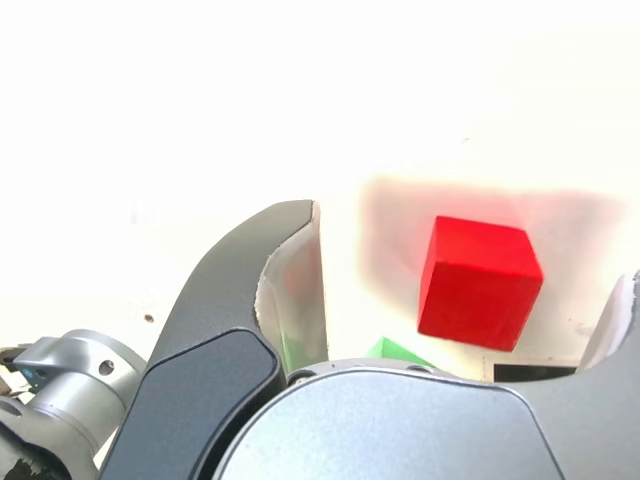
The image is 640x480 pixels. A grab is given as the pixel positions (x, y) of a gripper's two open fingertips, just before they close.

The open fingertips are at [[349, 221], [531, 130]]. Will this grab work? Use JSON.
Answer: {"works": false, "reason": "misses"}

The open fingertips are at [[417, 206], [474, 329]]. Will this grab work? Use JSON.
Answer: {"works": true}

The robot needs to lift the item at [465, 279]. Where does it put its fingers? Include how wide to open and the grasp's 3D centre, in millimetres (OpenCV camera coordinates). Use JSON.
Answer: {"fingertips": [[391, 294], [572, 240]], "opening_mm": 84, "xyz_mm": [73, 14, 183]}

